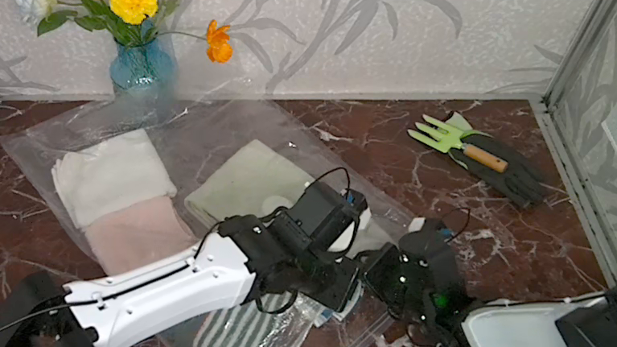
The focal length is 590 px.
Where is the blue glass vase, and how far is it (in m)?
(138, 74), 1.128 m
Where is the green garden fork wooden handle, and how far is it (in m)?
(474, 153), 1.122 m
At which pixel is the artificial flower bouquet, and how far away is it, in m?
(130, 10), 0.923 m
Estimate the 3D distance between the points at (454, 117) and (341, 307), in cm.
61.5
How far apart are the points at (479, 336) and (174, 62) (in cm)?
76.1
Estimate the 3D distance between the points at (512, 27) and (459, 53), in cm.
10.6
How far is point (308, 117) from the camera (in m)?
1.207
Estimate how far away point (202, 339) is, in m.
0.865
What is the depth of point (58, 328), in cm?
49.9
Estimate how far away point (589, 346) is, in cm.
48.3
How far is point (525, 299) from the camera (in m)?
0.954
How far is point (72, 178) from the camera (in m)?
1.076
